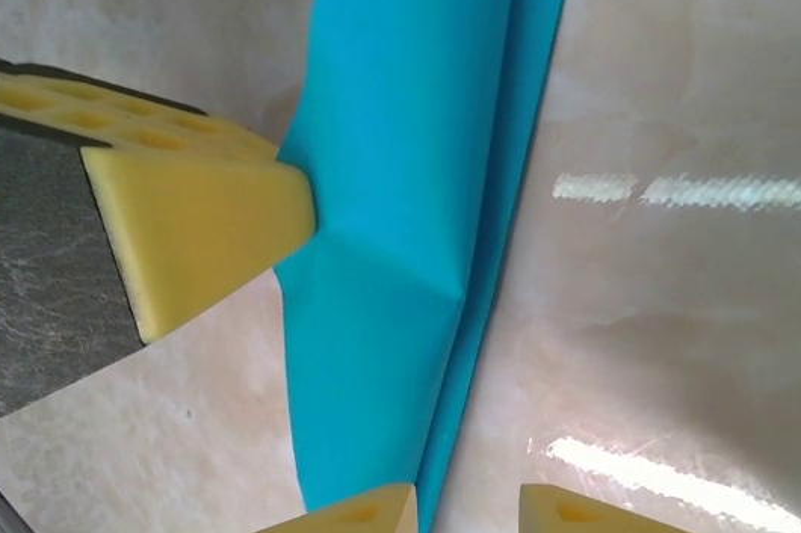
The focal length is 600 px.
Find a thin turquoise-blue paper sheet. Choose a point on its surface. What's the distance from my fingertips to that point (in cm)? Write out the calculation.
Where the fingertips would meet: at (470, 511), depth ≈ 9.3 cm
Thin turquoise-blue paper sheet: at (437, 12), depth ≈ 10.5 cm
Forward = object depth - fingertip depth = 10.5 - 9.3 = 1.2 cm
Right of the fingertips ≈ -0.6 cm
Down from the fingertips ≈ -8.4 cm
Straight-line distance = √(forward² + right² + down²) = √(1.2² + (-0.6)² + (-8.4)²) = 8.5 cm
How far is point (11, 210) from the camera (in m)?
0.09
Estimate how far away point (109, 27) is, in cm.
22.3
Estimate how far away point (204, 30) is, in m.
0.18
